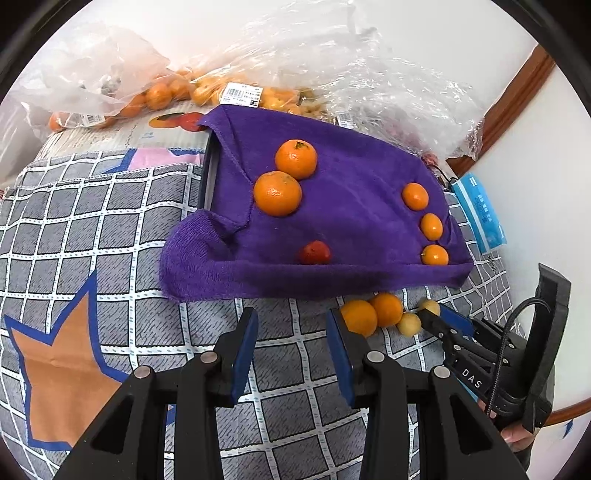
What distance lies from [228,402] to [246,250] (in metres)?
0.12

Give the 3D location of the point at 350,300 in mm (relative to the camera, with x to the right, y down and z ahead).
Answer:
(47, 35, 174)

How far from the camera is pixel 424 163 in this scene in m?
0.36

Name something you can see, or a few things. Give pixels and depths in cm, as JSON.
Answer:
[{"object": "checked sheet", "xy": [110, 229], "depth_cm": 14.6}, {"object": "loose oranges", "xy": [360, 317], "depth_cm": 16.1}]

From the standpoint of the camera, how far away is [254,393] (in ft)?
0.44

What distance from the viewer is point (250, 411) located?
0.411 ft

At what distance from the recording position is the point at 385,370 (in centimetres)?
6.7

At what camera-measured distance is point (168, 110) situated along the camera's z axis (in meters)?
0.23

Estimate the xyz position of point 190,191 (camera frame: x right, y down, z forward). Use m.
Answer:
(-0.092, -0.059, 0.187)

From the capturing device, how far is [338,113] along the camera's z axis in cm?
28.1

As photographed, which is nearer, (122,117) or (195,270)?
(195,270)

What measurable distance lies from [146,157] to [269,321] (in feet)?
0.68

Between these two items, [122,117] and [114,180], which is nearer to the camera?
[114,180]

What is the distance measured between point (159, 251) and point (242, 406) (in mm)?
125

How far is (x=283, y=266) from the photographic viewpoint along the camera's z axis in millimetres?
146

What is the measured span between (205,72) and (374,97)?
0.25 meters

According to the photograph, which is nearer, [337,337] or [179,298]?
[337,337]

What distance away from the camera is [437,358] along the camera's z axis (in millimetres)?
195
